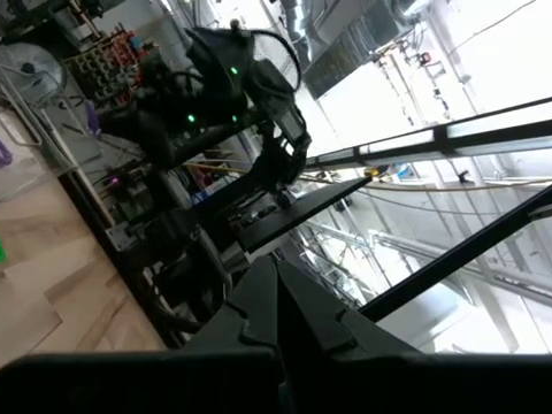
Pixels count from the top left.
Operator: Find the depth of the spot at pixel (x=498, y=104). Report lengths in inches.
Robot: Roughly 95.3 in from the viewpoint.
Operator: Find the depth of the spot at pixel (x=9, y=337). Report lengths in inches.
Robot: Roughly 11.2 in from the viewpoint.
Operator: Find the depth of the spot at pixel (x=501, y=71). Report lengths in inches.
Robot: Roughly 90.3 in from the viewpoint.
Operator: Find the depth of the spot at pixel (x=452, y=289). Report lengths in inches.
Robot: Roughly 141.2 in from the viewpoint.
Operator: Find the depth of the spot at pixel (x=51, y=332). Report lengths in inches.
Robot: Roughly 13.1 in from the viewpoint.
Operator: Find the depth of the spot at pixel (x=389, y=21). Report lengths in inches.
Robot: Roughly 99.7 in from the viewpoint.
